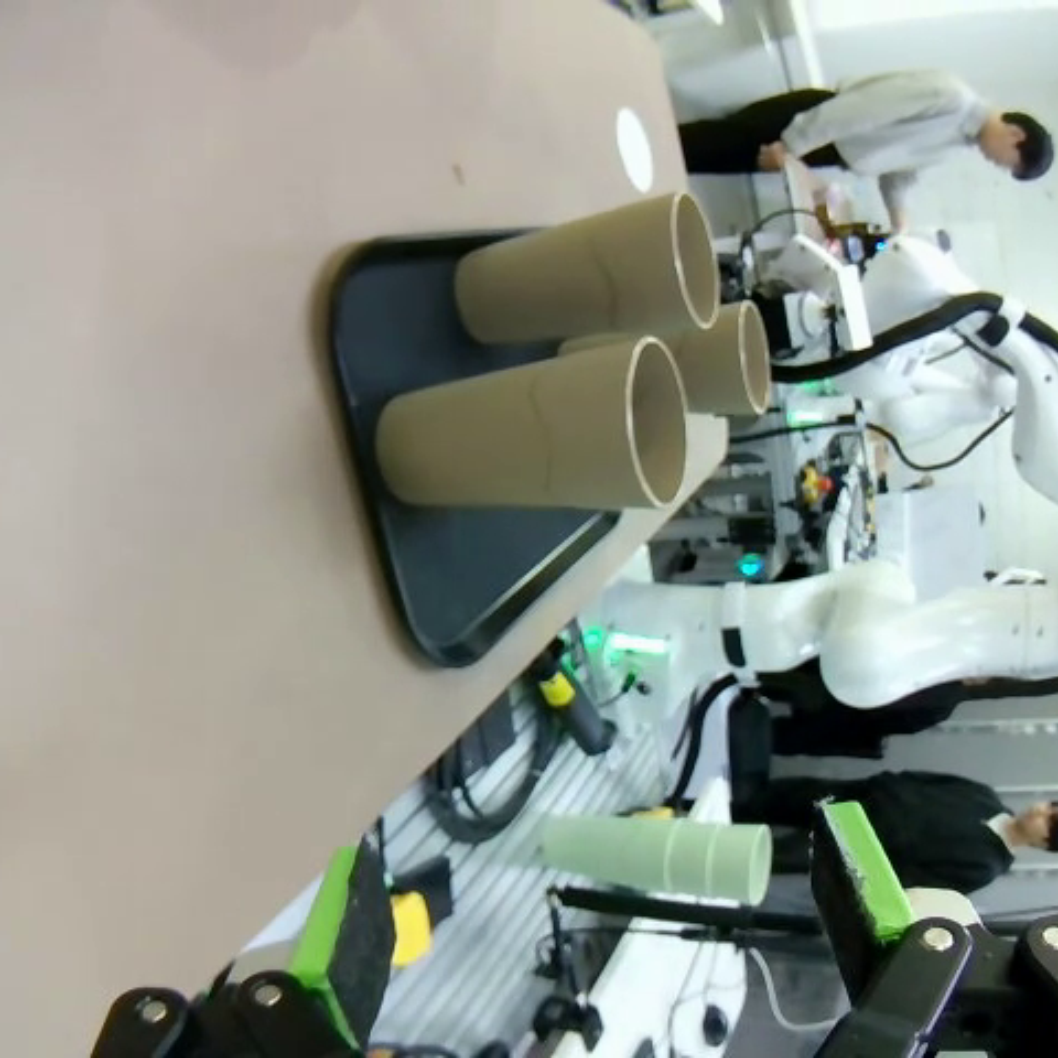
Which direction, right or left, would a robot push the black tray @ [466, 567] to get it to the cup @ [629, 270]?
(A) left (B) right
=> (B)
To get the black tray @ [466, 567] onto the cup @ [629, 270], is the required image direction down or up?
(A) up (B) down
=> (A)
